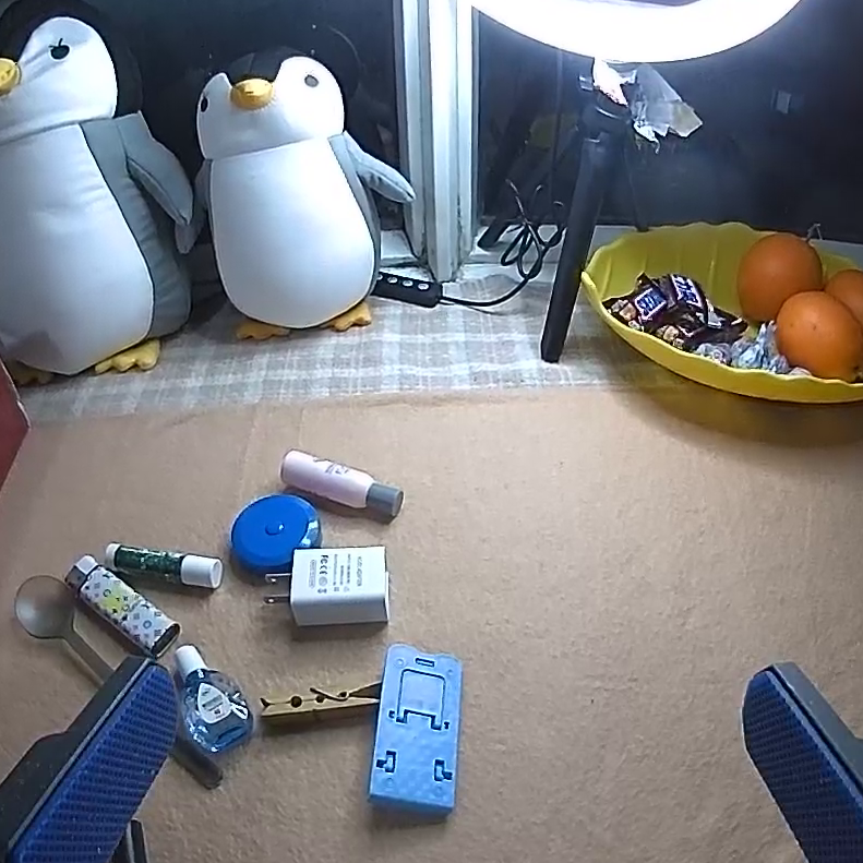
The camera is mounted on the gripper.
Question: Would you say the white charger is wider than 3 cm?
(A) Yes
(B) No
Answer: A

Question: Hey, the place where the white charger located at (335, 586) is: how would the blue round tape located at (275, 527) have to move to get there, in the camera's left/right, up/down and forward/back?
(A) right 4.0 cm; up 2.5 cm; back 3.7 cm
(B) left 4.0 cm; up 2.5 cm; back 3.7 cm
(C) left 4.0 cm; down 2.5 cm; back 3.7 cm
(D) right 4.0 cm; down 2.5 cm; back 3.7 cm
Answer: D

